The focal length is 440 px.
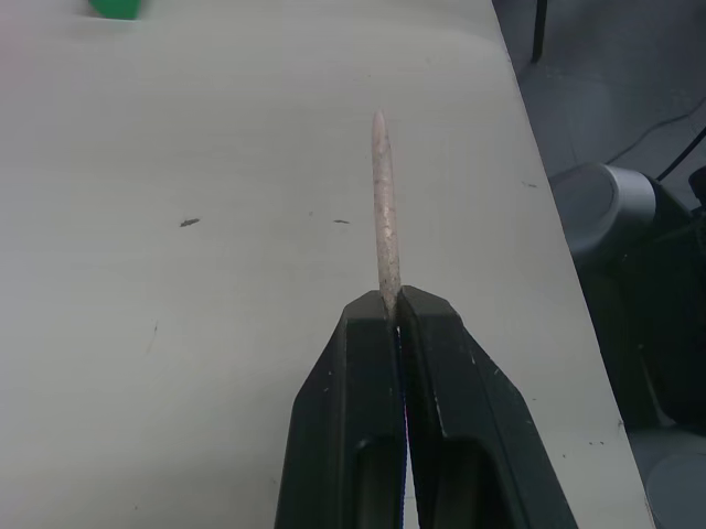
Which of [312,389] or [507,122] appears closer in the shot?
[312,389]

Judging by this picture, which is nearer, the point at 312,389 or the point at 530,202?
the point at 312,389

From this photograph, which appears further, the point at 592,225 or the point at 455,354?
the point at 592,225

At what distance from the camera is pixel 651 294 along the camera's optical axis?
335mm

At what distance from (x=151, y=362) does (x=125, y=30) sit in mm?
197

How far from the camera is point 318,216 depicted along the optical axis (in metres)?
0.18

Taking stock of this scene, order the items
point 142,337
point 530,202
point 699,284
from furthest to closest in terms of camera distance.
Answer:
point 699,284
point 530,202
point 142,337

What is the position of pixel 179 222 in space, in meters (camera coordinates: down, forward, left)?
(-0.017, 0.179, 0.071)

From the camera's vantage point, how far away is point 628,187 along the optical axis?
0.36m

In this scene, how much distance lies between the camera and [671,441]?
11.19 inches

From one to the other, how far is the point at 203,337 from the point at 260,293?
2.6cm

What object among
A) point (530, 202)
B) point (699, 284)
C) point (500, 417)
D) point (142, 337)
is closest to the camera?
point (500, 417)

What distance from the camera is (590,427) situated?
0.491ft

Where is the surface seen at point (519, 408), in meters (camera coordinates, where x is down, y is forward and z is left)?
(0.021, 0.063, -0.025)

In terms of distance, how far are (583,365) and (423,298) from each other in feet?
0.37

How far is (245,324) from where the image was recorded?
15.8 centimetres

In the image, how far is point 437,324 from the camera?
0.07m

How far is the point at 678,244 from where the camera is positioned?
0.32 metres

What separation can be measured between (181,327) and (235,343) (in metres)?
0.02

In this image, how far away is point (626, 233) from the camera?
361 millimetres

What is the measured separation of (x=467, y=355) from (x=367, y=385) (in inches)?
0.66

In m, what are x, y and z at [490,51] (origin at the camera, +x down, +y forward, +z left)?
(-0.129, 0.263, -0.086)

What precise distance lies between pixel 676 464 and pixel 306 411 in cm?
31.5
